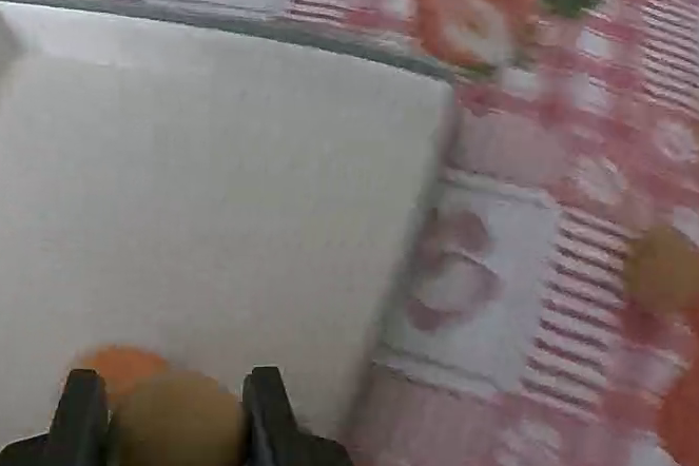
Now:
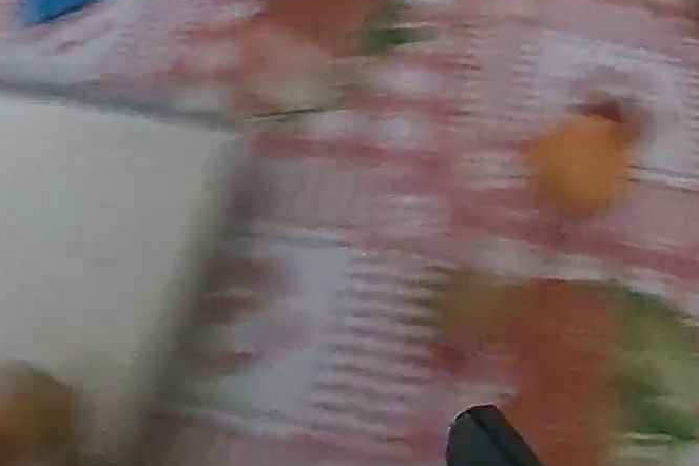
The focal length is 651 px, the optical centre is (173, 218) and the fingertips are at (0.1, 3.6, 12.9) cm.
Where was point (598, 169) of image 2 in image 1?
out of view
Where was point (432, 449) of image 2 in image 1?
[622, 416]
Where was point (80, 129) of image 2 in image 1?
[281, 64]
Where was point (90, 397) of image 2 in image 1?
[291, 347]
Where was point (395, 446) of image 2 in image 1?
[590, 411]
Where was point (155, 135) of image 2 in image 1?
[374, 76]
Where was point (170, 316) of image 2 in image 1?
[400, 267]
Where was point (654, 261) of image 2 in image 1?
out of view
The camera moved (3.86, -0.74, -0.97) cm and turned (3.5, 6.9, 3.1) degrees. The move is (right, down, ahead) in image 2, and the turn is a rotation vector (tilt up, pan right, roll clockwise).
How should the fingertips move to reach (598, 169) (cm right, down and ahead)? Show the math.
Match in image 1: out of view, so can't triangulate
Estimated depth: about 17.6 cm
Right of the camera: about 13.6 cm
Down from the camera: about -1.6 cm
From the fingertips = (right, down, depth) - fingertips = (13.6, -1.6, 17.6) - (0.1, 3.6, 12.9) = (13.5, -5.2, 4.7) cm
Would closing now pinch that exact spot? no
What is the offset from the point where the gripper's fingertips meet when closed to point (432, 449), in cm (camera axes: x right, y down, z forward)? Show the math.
Match in image 1: (622, 416)
Lens distortion: too large to triangulate
Estimated depth: about 16.9 cm
Right of the camera: about 7.5 cm
Down from the camera: about 6.7 cm
From the fingertips = (right, down, depth) - fingertips = (7.5, 6.7, 16.9) - (0.1, 3.6, 12.9) = (7.4, 3.1, 4.0) cm
Would closing now pinch that exact spot? no
